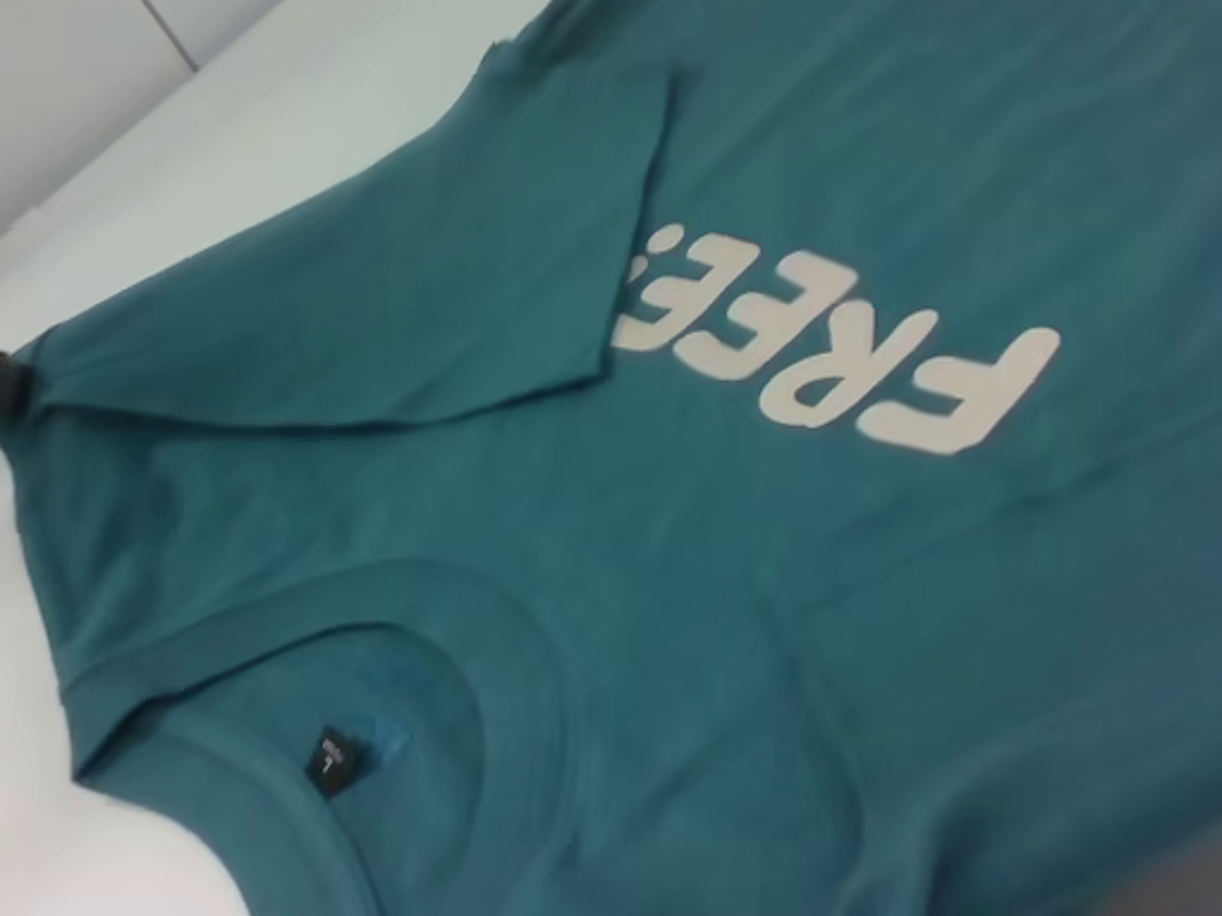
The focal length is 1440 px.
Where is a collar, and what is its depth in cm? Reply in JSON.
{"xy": [450, 642], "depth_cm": 39.9}
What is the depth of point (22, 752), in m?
0.475
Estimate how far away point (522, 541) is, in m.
0.418
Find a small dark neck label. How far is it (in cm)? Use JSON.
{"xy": [331, 754], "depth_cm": 39.4}
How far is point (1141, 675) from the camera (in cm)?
28.8
